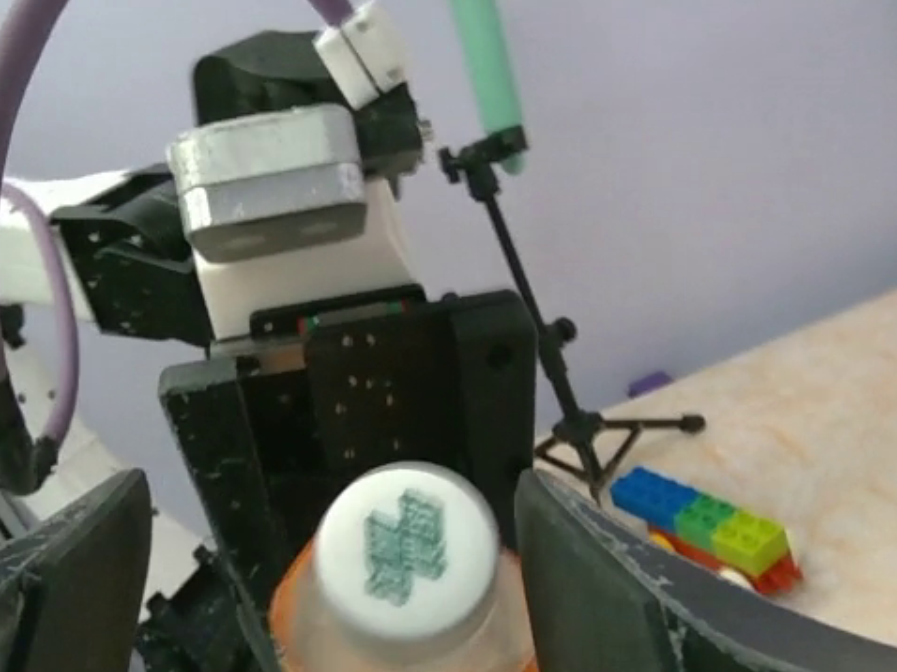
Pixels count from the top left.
From the camera's view, is it untrue that the white cap @ [408, 537] is not to the right of the green cube @ [751, 537]?
1. yes
2. no
2
With view-space z negative in front of the camera, would the white cap @ [408, 537] or the green cube @ [751, 537] have a z of smaller magnitude? Select the green cube @ [751, 537] or the white cap @ [408, 537].
1. the white cap
2. the green cube
1
From the camera's view, can you rule out the white cap @ [408, 537] being to the left of the green cube @ [751, 537]?
1. no
2. yes
1
Dragging both straight at the camera, does the white cap @ [408, 537] reach it after the green cube @ [751, 537]?
1. yes
2. no
2
